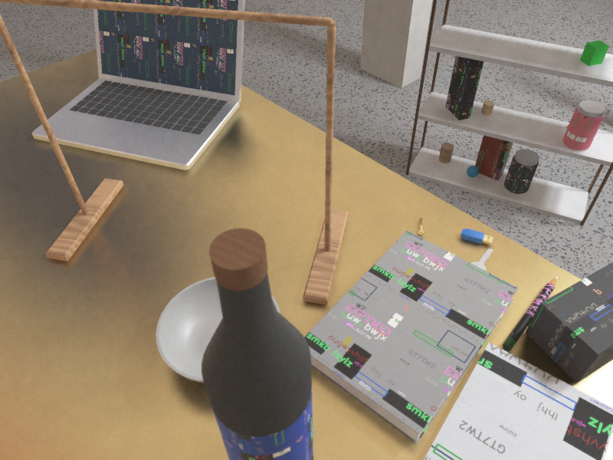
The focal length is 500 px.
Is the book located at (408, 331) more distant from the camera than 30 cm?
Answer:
yes
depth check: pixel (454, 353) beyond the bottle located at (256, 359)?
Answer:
yes
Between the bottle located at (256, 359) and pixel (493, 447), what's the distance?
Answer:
approx. 29.4 cm
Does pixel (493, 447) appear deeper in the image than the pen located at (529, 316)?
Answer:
no
